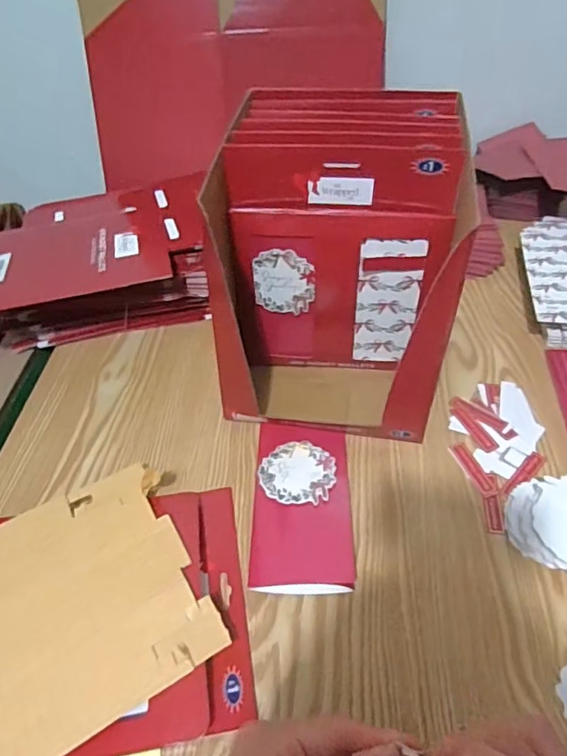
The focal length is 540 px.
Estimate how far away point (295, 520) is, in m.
0.469
